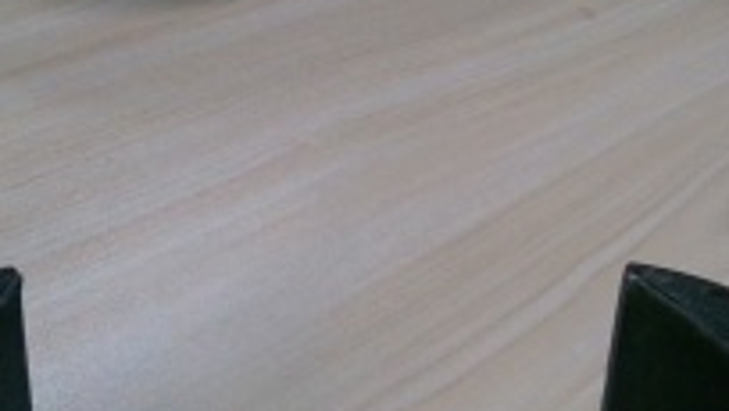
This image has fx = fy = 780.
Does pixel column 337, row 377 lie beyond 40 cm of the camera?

No.

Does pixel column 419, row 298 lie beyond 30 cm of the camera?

No.

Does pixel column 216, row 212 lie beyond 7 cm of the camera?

Yes.

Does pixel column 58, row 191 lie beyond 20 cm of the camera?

No.

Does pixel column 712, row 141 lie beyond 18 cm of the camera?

Yes.

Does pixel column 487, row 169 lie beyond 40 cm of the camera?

No.

